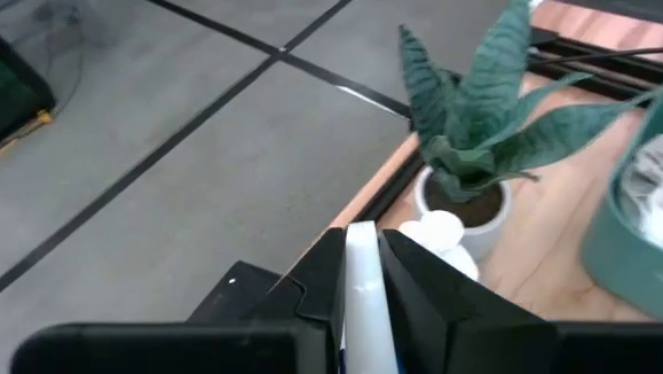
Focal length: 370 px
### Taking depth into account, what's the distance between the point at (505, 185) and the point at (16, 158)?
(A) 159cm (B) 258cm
B

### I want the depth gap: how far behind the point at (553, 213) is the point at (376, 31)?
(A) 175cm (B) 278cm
A

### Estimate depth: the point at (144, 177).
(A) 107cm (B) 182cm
B

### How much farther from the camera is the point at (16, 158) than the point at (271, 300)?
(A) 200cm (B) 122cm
A

